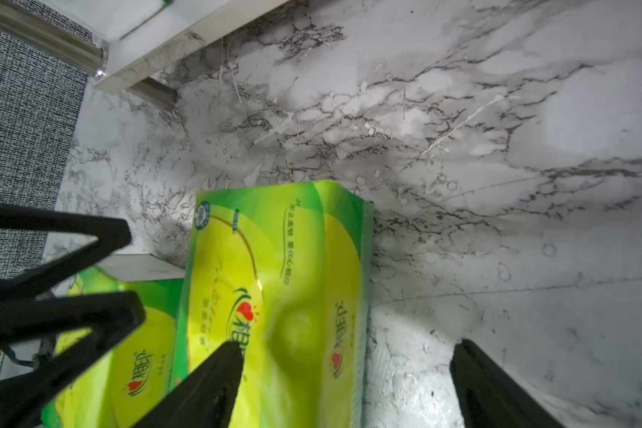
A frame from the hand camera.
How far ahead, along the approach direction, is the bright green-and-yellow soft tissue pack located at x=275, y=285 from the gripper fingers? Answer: Roughly 0.022m.
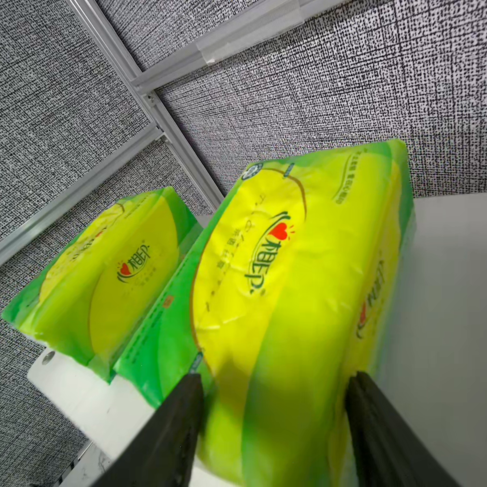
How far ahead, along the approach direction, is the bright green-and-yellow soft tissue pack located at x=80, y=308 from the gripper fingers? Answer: Roughly 0.076m.
